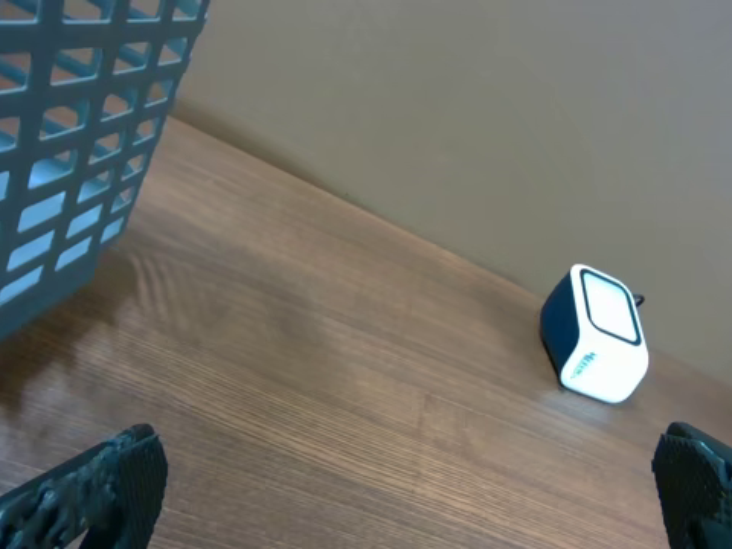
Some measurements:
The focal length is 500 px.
Find the offset of the grey plastic basket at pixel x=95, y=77 from the fingertip point, expressed in the gripper frame. Round it.
left: 13 cm, up: 6 cm, forward: 14 cm
